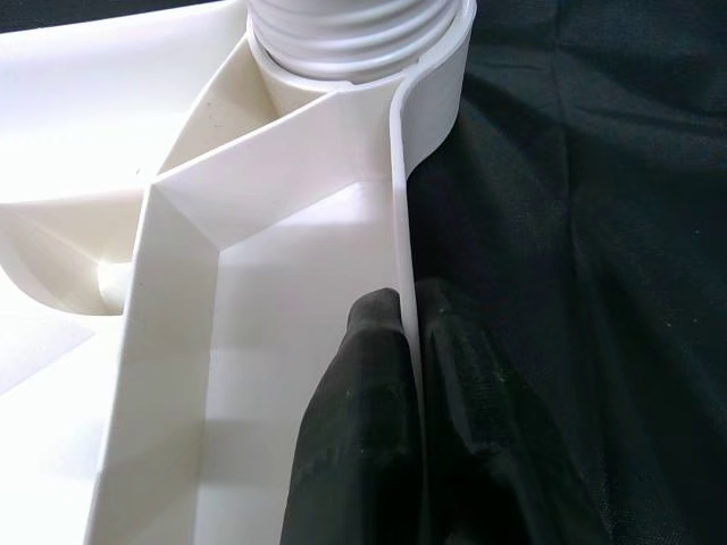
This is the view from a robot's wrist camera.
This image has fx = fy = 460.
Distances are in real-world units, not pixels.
1. Measure point (x=367, y=187) to point (x=199, y=231), straight line. Reply in plain English.
My estimate is 5.6 centimetres.
2. Tell me the distance from the viewpoint to point (x=610, y=245). Reply in plain English.
I'd estimate 12.9 centimetres.
3. How far from the camera would you say point (x=608, y=416) is? Reply in plain English.
Looks like 10.8 centimetres.
4. What's the distance to point (x=608, y=64) from the camera position? Reply in plain English.
About 15.7 centimetres.
5. What's the range from the camera to point (x=356, y=226)? Reply in plain English.
I'd say 14.0 centimetres.
6. From this vantage point, how far off is point (x=77, y=346)? Reply in plain English.
Point (x=77, y=346) sits about 14.6 centimetres away.
